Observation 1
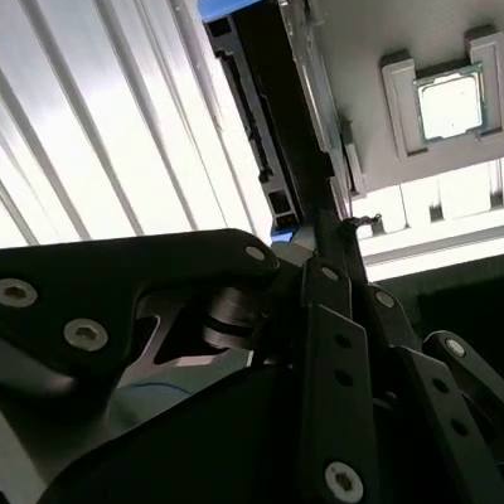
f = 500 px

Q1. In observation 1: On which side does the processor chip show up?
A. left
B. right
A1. B.

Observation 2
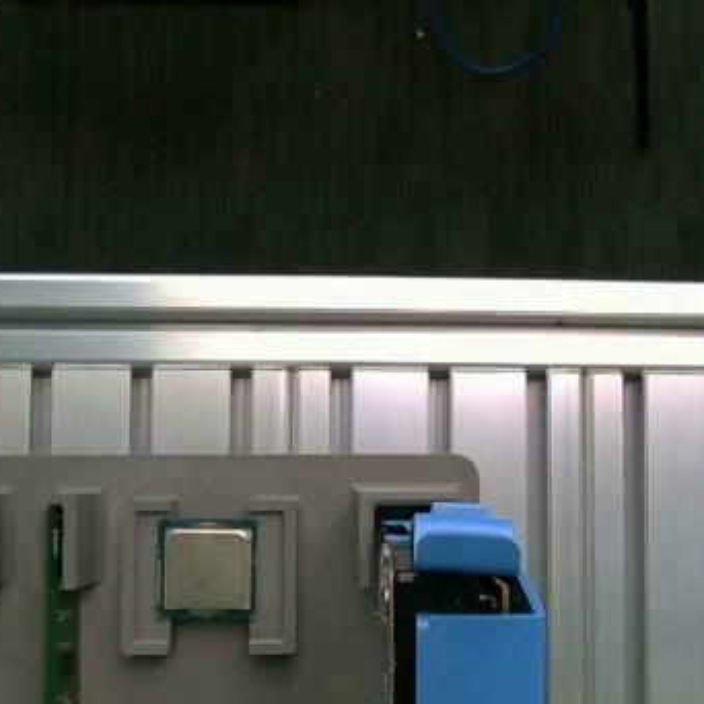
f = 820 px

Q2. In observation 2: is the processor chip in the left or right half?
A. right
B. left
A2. B.

